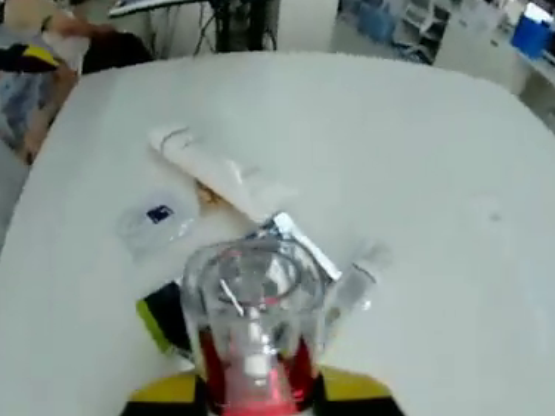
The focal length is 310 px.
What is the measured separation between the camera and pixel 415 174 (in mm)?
365

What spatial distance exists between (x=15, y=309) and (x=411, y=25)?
11.889 ft

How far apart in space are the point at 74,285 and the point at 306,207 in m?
0.235

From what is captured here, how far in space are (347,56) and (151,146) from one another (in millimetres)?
483

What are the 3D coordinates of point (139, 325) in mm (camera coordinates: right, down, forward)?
(-109, 91, 214)

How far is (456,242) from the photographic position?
0.298 m

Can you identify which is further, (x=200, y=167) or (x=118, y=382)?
(x=200, y=167)

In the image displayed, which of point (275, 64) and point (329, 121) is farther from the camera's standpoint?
point (275, 64)

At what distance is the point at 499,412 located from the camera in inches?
6.89

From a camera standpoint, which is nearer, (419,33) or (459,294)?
(459,294)

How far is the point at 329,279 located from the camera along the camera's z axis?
25.6 centimetres

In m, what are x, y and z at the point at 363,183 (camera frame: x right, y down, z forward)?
(0.098, -0.029, 0.342)

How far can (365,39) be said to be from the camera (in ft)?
9.977

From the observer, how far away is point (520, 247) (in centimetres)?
30.4

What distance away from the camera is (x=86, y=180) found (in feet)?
1.024

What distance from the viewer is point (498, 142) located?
47.0 cm

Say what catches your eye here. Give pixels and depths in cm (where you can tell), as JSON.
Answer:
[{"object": "table", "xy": [458, 222], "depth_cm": 31.8}, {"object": "clear bottle", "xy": [254, 325]}, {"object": "tube", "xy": [222, 173], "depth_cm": 29.3}]

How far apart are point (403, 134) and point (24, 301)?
0.512 m
